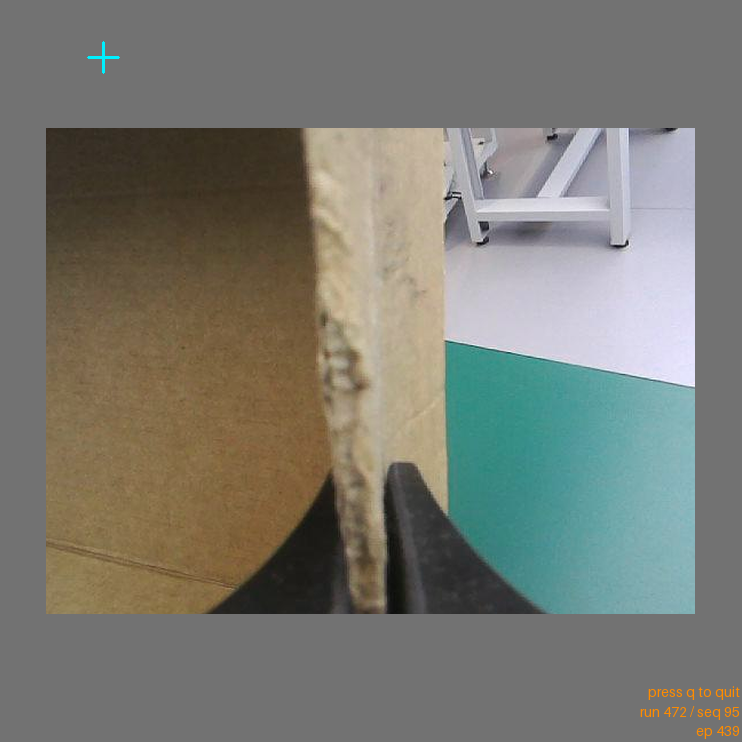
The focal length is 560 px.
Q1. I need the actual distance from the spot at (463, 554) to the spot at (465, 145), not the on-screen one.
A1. 2.588 meters

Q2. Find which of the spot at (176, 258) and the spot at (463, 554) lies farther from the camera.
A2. the spot at (176, 258)

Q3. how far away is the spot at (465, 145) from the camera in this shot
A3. 2.437 meters

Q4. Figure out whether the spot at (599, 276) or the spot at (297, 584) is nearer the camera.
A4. the spot at (297, 584)

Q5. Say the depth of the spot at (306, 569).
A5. 0.079 meters

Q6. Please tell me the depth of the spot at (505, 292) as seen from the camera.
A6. 2.110 meters

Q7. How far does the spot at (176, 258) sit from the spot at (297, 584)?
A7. 0.161 meters

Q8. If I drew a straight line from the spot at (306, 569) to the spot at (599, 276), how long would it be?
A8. 2.110 meters

